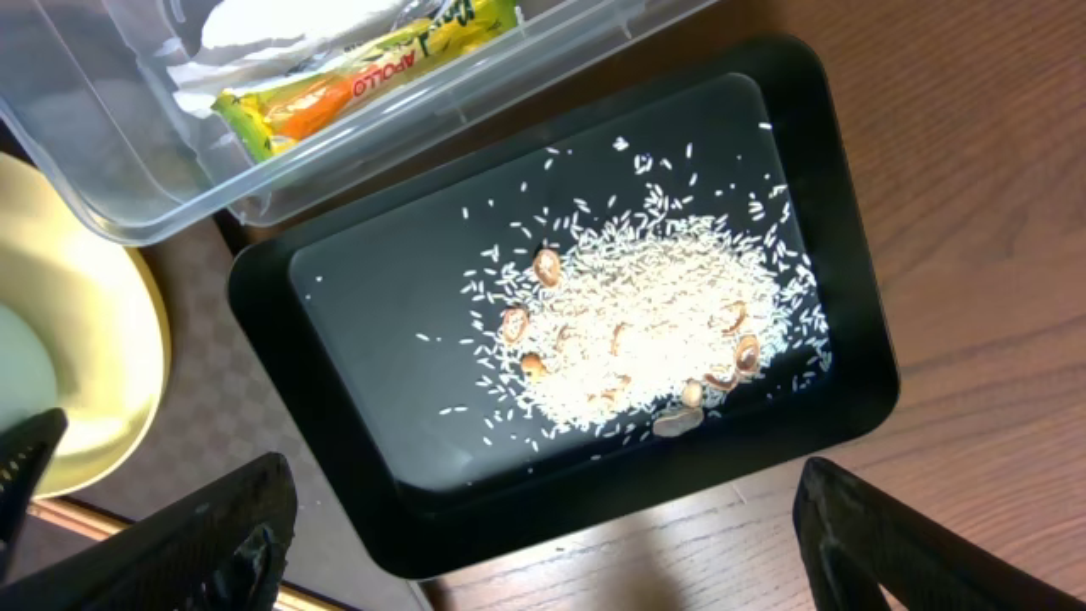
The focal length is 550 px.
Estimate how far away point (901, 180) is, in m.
0.267
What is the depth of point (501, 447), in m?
0.305
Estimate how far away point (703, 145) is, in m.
0.261
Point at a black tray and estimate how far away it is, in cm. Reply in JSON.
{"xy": [450, 499], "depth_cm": 31.5}
